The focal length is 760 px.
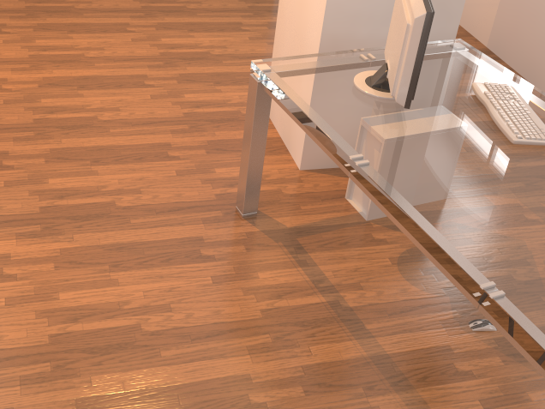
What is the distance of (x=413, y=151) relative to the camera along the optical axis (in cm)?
264

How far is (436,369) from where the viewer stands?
9.32 feet

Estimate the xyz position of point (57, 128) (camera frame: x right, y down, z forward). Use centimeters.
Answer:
(-112, -40, 393)

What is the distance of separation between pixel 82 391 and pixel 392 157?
1.31m

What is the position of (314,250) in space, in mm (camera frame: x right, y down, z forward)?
(182, 202, 3337)

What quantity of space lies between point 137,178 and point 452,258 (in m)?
1.89

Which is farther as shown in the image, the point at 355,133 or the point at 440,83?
the point at 440,83

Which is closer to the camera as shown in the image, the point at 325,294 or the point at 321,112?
the point at 321,112

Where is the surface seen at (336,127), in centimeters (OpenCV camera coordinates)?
(23, -28, 272)

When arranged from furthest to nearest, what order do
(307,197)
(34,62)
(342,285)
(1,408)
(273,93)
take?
(34,62) → (307,197) → (342,285) → (273,93) → (1,408)

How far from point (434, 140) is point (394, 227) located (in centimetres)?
90

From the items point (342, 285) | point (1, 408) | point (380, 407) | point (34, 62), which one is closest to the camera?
point (1, 408)

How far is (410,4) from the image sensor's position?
2.74 metres

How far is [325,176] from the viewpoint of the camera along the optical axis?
3.85 meters

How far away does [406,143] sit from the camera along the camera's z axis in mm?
2677

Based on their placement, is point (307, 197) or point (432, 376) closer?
point (432, 376)

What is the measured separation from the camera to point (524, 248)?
2241 mm

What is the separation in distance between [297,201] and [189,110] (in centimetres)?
100

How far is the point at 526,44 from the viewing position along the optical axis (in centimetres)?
509

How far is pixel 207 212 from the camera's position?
3.48m

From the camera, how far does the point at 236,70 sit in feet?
15.5

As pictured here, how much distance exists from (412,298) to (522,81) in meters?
1.04

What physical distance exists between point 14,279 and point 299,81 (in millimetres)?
1361
